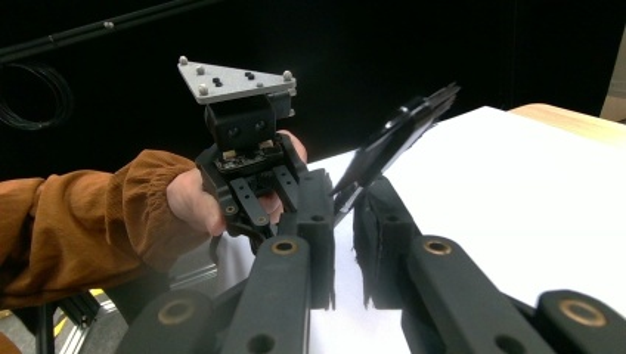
The photo places pixel column 490, row 247 at a depth of 30.5 centimeters.
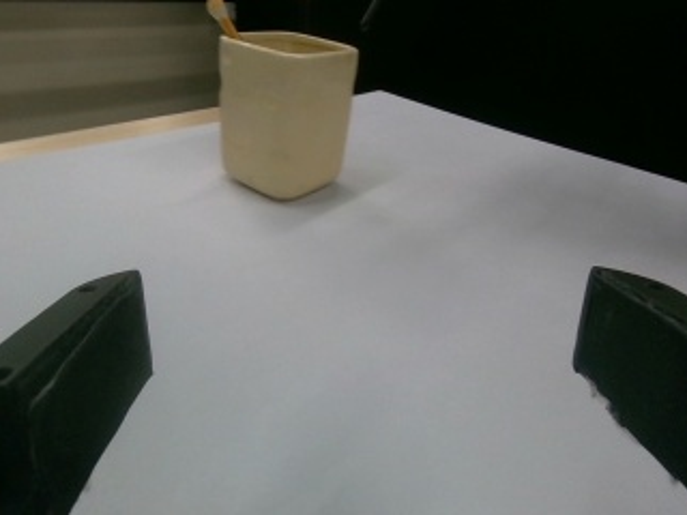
The photo places pixel column 224, row 168 at a depth of 37.1 centimeters.
